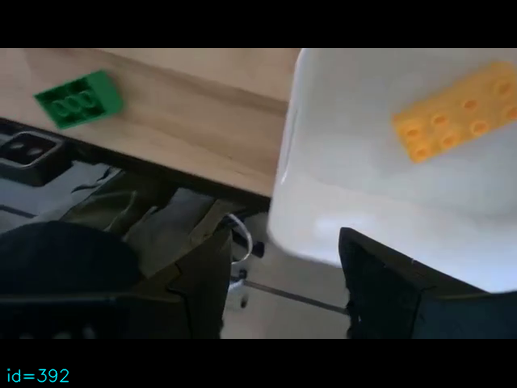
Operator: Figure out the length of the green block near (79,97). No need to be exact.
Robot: Roughly 66 mm.
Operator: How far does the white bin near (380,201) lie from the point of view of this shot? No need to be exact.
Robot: It's 228 mm away.
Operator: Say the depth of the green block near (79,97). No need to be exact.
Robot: 207 mm, roughly.
